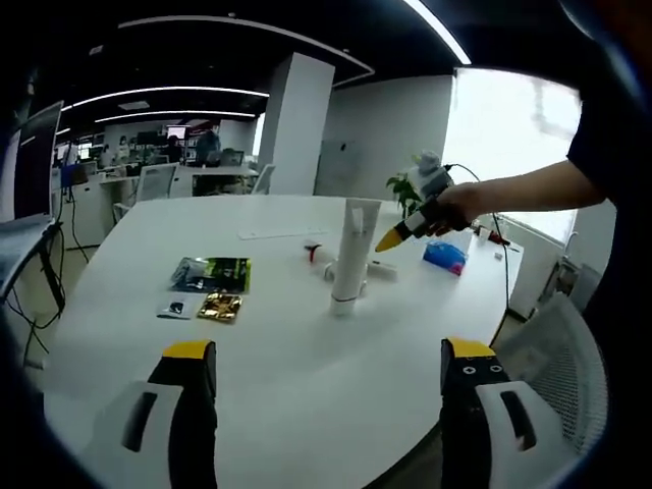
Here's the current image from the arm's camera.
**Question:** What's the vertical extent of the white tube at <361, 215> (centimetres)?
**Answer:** 18.1

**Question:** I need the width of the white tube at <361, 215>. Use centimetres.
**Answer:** 4.1

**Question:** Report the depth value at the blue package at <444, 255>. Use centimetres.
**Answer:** 57.8

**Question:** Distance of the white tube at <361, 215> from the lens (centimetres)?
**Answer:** 28.0

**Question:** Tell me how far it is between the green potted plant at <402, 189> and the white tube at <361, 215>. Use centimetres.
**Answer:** 88.1

